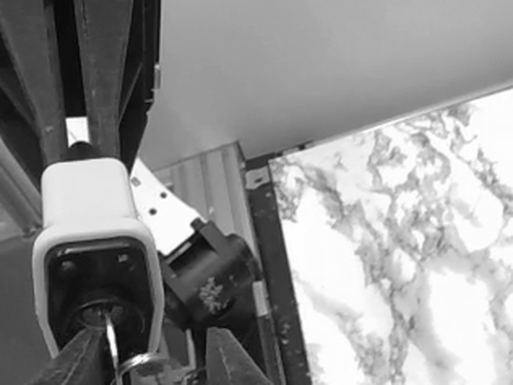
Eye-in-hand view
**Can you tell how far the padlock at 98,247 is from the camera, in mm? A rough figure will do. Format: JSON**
{"answer_mm": 137}

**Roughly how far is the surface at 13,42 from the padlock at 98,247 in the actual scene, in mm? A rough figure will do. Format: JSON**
{"answer_mm": 82}

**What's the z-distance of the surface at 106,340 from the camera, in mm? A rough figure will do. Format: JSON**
{"answer_mm": 144}

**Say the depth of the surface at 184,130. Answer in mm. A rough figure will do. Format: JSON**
{"answer_mm": 834}

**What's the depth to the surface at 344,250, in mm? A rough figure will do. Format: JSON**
{"answer_mm": 687}

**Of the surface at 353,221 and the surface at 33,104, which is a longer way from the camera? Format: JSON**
{"answer": "surface at 353,221"}

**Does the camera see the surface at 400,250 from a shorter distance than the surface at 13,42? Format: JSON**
{"answer": false}

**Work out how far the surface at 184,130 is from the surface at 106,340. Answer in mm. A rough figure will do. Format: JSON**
{"answer_mm": 702}

